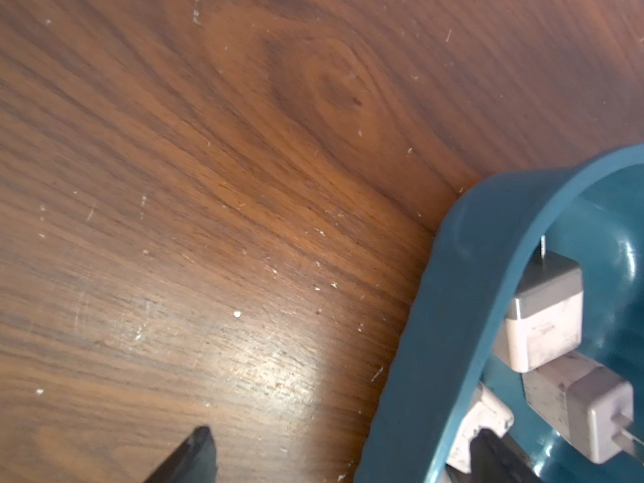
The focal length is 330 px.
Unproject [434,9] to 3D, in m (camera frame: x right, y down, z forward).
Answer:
(0.047, -0.091, 0.133)

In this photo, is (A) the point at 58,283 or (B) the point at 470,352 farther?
(A) the point at 58,283

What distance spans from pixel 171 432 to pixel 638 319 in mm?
262

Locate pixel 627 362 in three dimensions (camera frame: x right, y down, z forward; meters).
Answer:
(0.183, 0.068, 0.191)

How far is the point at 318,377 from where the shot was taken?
0.168 meters

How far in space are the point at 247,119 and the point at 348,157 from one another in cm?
4.3

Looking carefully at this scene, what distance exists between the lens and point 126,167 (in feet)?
0.414

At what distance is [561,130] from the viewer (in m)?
0.161

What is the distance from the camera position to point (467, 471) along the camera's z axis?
169mm

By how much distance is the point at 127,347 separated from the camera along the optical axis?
144 millimetres

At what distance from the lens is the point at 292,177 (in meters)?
0.139

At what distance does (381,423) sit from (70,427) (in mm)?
134

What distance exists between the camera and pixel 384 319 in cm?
16.7

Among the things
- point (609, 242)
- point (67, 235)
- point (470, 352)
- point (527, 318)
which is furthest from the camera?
point (609, 242)

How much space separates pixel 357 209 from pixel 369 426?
11.4 cm

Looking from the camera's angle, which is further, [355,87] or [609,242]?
[609,242]

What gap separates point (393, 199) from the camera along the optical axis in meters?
0.151
